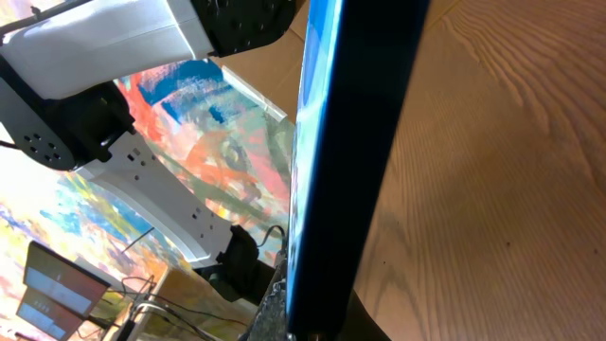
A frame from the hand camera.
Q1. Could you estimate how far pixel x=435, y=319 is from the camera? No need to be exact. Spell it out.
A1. eleven inches

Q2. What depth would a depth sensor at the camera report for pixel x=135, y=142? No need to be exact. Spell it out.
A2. fourteen inches

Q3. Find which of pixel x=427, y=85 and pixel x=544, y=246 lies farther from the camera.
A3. pixel x=427, y=85

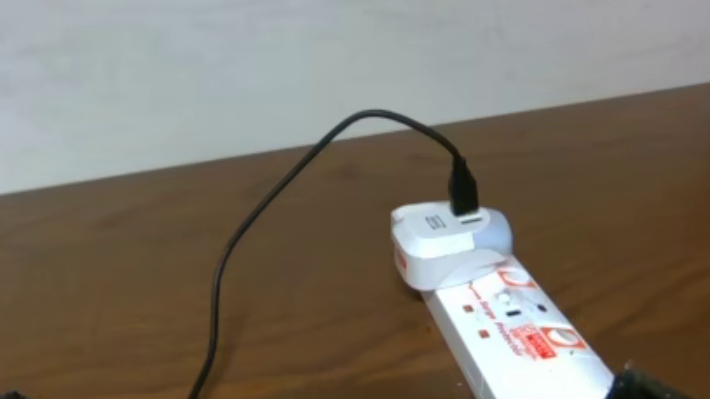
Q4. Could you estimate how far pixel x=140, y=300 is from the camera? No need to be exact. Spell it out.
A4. sixteen inches

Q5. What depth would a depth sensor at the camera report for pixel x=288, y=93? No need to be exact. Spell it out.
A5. twenty-four inches

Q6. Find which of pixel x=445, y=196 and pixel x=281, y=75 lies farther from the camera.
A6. pixel x=281, y=75

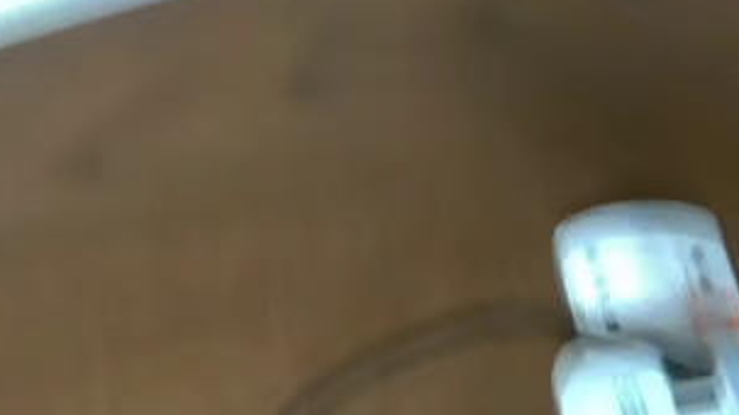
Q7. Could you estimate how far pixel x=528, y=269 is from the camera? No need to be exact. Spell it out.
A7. fourteen inches

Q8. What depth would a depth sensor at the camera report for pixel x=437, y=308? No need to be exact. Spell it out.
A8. fifteen inches

